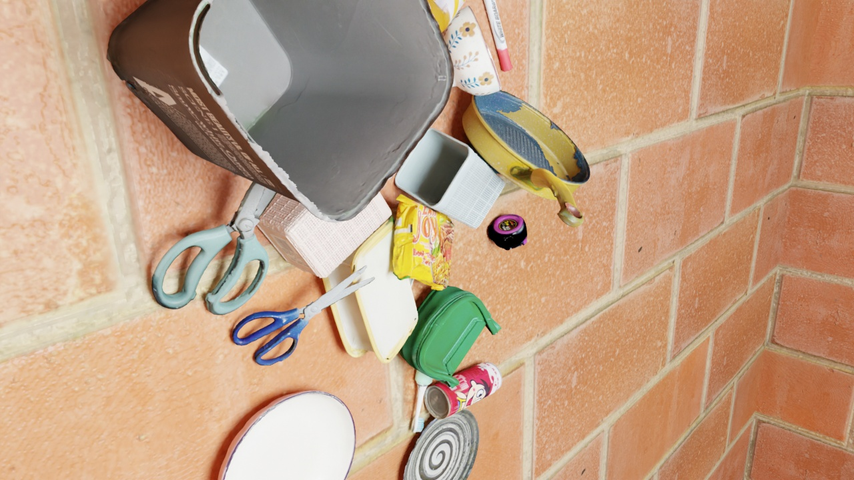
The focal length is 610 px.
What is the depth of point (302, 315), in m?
0.687
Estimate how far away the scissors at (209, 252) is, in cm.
59.7
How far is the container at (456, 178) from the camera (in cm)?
81.5
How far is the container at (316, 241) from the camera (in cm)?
67.7
